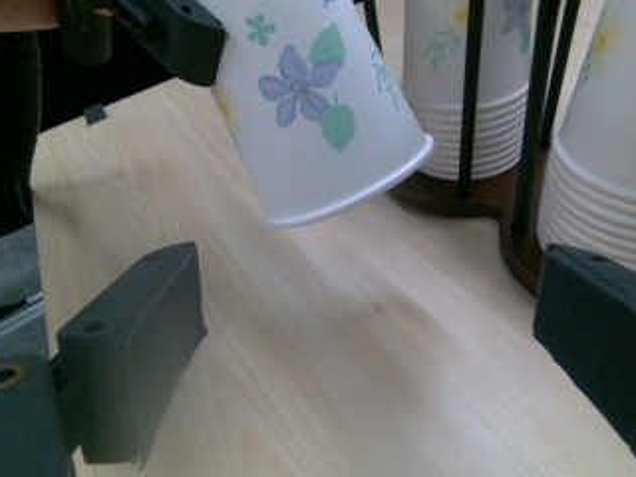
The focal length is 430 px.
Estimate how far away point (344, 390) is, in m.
0.182
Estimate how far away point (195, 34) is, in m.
0.125
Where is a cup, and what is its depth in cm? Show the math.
Pixel: (330, 142)
Edge pixels: (227, 124), (381, 60)
Span in the image = sqrt((381 - 227)^2 + (124 - 60)^2) = 167 px
True span: about 5.5 cm
Depth = focal length * true span / span in the image = 430 * 5.5 / 167 = 14.2 cm
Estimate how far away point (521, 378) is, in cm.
17.2
